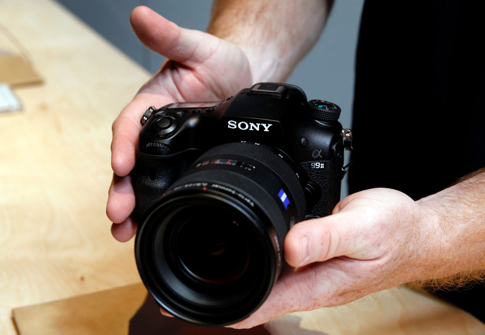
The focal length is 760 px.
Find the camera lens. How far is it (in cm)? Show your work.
Location: (220, 234)
Edges: (171, 313), (273, 150)
Apparent size = sqrt((273 - 171)^2 + (313 - 150)^2) = 192 px
Actual size: about 11.4 cm
Distance = focal length * actual size / apparent size = 760 * 11.4 / 192 = 45.1 cm
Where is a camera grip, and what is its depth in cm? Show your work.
Location: (157, 177)
Edges: (133, 213), (190, 148)
Apparent size = sqrt((190 - 133)^2 + (213 - 148)^2) = 86 px
Actual size: about 5.8 cm
Distance = focal length * actual size / apparent size = 760 * 5.8 / 86 = 51.3 cm
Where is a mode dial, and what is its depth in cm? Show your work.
Location: (324, 111)
Edges: (308, 106), (339, 115)
Apparent size = sqrt((339 - 308)^2 + (115 - 106)^2) = 32 px
Actual size: about 2.1 cm
Distance = focal length * actual size / apparent size = 760 * 2.1 / 32 = 49.9 cm
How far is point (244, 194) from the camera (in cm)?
41.9
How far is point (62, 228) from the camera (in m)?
0.61
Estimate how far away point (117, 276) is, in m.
0.56
